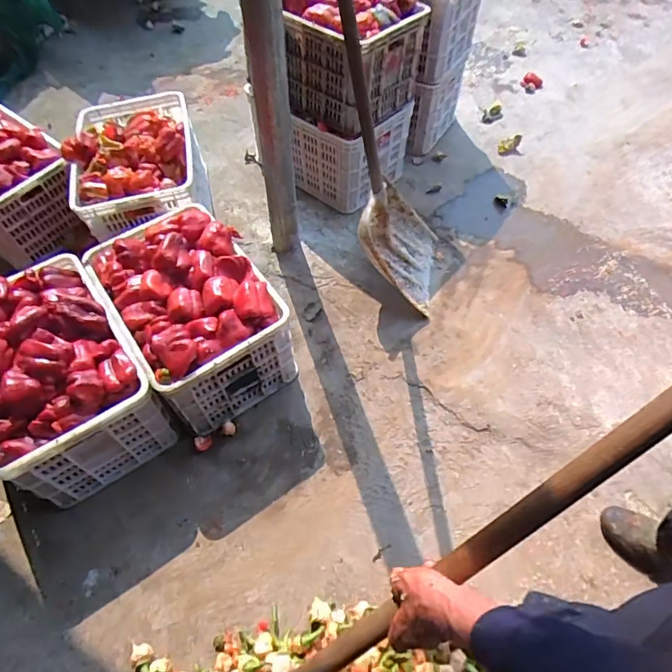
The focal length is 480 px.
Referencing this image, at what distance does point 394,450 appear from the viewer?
1234 mm

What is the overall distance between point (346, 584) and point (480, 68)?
6.039 feet

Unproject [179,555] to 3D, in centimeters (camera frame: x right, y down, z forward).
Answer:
(-35.3, 49.6, 107.9)

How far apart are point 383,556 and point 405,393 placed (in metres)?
0.415

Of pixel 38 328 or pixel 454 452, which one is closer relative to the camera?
pixel 38 328

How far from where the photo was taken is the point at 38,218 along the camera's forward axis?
136.0cm

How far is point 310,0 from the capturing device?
1.144 metres

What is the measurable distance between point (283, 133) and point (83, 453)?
0.902m

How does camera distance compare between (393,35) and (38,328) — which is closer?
(38,328)

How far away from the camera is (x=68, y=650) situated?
3.162ft

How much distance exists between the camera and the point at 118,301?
1.136 meters

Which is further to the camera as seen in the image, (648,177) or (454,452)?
(648,177)

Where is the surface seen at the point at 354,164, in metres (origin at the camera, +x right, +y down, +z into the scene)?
(0.056, -0.522, 1.449)

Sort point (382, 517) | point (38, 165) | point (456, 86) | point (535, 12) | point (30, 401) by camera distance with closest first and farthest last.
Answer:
point (30, 401) < point (382, 517) < point (38, 165) < point (456, 86) < point (535, 12)

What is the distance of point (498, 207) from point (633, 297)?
1.652 feet

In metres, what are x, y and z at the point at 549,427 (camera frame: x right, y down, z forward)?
(0.548, 0.235, 1.225)

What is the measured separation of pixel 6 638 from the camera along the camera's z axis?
0.964 meters

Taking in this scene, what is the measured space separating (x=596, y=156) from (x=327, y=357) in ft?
4.025

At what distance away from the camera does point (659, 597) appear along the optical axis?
571 mm

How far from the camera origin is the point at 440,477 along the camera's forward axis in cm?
119.3

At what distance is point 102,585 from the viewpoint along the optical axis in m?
1.035

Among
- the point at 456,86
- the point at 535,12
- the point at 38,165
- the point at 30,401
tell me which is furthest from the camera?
the point at 535,12

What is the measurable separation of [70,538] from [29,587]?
0.371ft
